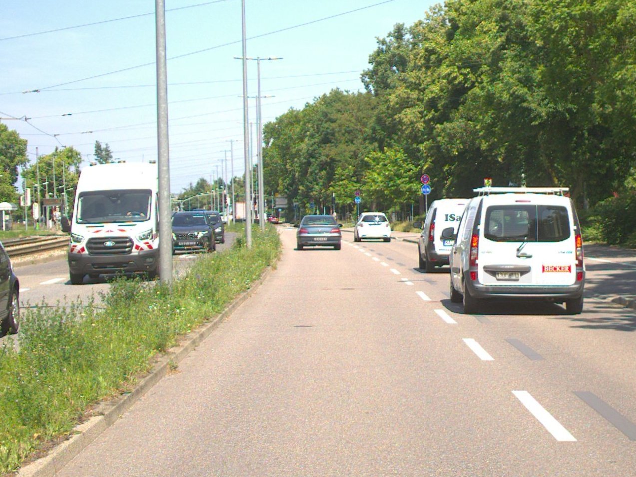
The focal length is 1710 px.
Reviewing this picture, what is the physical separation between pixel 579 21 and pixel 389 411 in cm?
3740

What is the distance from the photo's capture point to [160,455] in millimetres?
10845

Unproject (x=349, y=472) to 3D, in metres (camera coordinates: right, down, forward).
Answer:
(0.19, 1.36, 10.02)

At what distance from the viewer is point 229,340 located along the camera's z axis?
20.1m

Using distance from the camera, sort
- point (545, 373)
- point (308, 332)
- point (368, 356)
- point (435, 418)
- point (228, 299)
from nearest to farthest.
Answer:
point (435, 418) < point (545, 373) < point (368, 356) < point (308, 332) < point (228, 299)

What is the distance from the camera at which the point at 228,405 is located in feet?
44.2

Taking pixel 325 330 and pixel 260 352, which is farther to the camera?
pixel 325 330

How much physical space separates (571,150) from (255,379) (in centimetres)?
6220

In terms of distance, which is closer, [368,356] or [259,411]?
[259,411]

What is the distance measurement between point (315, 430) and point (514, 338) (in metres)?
8.72

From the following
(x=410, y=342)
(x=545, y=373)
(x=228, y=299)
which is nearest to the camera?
(x=545, y=373)

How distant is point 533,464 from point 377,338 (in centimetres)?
995

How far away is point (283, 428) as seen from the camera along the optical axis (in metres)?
12.0

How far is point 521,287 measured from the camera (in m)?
23.9

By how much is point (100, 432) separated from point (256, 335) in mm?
9829

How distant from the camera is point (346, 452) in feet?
35.6

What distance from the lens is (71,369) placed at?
1342 cm

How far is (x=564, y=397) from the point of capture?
13962 mm

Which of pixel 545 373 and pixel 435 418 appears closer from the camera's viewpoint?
pixel 435 418

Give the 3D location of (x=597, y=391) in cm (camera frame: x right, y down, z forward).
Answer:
(237, 129, 1442)

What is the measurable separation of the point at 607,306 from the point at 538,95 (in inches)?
1402

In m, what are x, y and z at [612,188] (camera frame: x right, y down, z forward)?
(11.22, -1.89, 64.72)

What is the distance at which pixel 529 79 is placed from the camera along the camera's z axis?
62330mm
